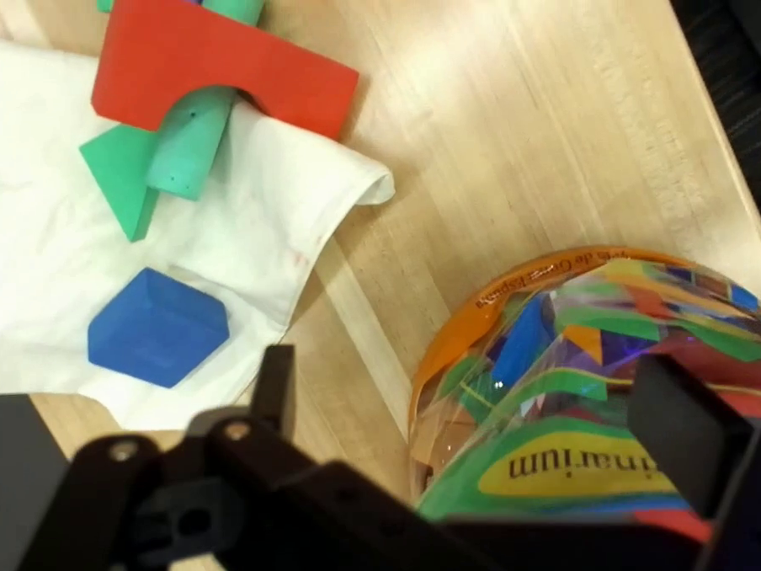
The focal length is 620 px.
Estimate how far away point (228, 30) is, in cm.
36.3
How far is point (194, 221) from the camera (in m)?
0.463
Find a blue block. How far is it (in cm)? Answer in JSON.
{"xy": [158, 327], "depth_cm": 44.6}
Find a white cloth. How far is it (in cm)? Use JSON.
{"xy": [8, 210], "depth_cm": 46.4}
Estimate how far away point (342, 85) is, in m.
0.408
